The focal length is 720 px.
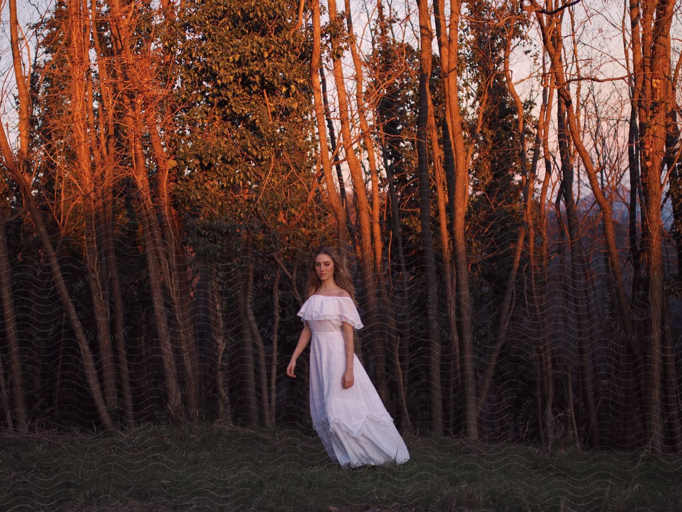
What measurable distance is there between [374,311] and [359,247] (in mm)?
1158

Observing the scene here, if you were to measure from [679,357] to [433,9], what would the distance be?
4467mm

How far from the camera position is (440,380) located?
7.94 m

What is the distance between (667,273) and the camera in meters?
7.33

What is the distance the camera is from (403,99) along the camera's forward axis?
902 centimetres

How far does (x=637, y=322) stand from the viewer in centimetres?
739

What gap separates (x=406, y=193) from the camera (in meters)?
9.12

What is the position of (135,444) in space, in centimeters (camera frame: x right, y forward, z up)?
(-157, 552, -144)

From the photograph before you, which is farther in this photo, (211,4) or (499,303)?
(499,303)

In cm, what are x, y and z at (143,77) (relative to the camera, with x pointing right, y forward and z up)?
(-192, 701, 174)

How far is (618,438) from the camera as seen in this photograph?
25.7ft

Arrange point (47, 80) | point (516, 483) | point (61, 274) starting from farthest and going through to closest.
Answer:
point (47, 80)
point (61, 274)
point (516, 483)

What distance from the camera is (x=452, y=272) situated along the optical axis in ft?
24.5

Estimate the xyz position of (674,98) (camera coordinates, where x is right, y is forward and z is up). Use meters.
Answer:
(3.17, 6.96, 1.50)

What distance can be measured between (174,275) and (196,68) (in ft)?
7.14

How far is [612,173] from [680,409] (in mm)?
2683

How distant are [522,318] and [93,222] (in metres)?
4.94

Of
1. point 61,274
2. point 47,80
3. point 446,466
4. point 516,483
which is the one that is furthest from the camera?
point 47,80

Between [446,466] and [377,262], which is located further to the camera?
[377,262]

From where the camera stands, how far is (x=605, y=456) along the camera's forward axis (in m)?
5.89

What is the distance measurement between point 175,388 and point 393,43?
493cm

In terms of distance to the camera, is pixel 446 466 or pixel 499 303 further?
pixel 499 303

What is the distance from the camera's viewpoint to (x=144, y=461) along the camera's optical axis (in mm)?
4869
